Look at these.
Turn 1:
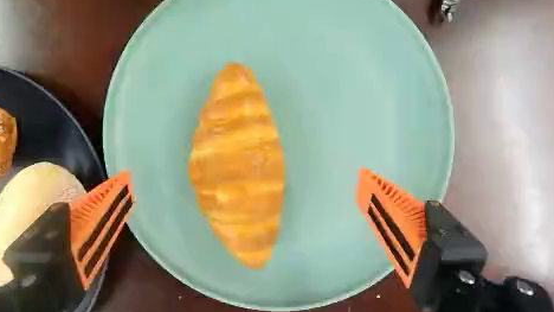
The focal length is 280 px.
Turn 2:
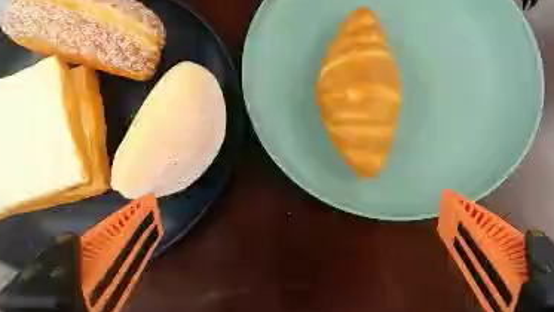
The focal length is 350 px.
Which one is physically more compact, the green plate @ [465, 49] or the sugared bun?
the sugared bun
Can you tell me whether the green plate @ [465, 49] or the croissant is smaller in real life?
the croissant
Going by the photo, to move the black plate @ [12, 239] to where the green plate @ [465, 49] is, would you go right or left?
right
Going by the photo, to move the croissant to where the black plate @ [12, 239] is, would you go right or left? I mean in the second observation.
left
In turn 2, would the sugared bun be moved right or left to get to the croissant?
right
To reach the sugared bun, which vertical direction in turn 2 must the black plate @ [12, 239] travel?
up
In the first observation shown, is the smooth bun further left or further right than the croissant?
left
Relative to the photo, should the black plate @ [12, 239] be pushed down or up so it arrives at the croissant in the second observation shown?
up
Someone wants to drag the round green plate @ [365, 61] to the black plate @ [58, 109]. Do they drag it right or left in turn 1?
left
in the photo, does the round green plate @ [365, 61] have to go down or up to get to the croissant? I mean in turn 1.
down
